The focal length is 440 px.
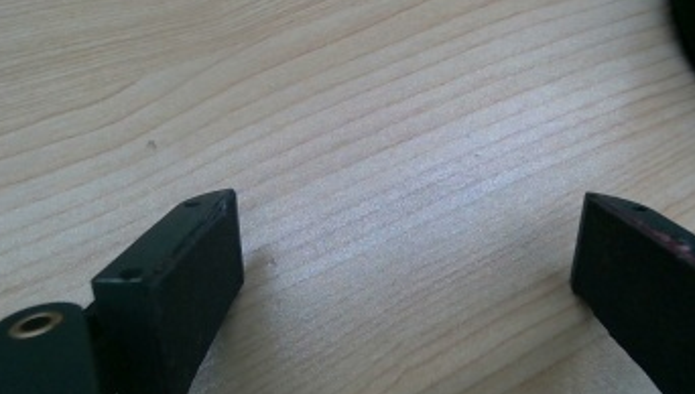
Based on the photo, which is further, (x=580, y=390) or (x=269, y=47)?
(x=269, y=47)

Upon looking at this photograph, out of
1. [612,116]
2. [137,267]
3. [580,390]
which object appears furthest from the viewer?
[612,116]

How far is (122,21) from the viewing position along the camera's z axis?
5.78 inches

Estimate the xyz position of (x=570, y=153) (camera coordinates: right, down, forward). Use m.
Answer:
(0.062, -0.012, 0.119)

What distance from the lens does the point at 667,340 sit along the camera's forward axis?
66mm

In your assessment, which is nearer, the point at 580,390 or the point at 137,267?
the point at 137,267

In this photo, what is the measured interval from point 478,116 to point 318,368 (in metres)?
0.08

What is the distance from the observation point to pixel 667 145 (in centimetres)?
11.9

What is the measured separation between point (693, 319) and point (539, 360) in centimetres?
3.9

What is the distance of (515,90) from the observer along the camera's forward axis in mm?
129

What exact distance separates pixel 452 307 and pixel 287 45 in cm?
9.4

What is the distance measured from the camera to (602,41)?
0.14 metres

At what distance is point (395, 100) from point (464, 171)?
0.098 ft

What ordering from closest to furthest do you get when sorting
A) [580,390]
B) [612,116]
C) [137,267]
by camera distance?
[137,267] < [580,390] < [612,116]

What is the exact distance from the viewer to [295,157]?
0.12 meters

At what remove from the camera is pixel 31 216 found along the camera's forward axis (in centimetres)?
11.5

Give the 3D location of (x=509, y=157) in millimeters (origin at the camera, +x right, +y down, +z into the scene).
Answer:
(44, -11, 119)

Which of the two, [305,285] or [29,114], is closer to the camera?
[305,285]

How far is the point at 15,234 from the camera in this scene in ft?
0.37

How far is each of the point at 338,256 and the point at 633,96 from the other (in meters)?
0.10

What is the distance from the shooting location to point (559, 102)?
12.7cm

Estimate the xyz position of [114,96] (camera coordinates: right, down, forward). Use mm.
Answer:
(-69, -30, 132)

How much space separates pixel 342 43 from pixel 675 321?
0.11 m
